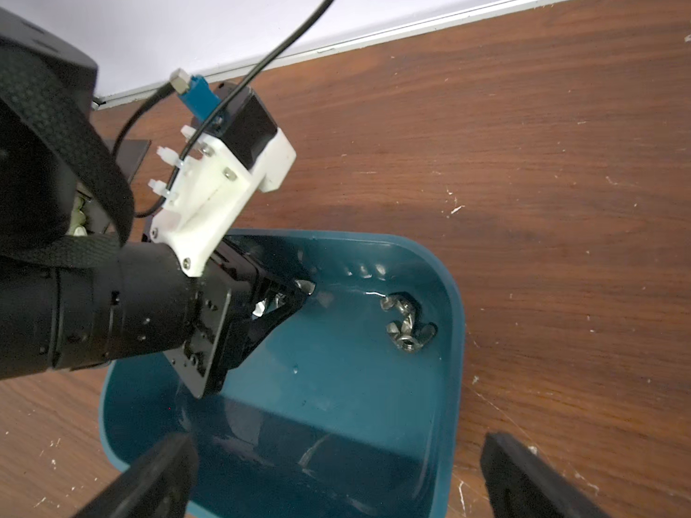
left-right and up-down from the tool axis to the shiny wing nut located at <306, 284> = 1.6 centimeters to the left, then 3.9 centimeters down
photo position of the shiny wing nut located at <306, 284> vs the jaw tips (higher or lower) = higher
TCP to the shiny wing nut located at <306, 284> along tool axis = 17.2 centimeters
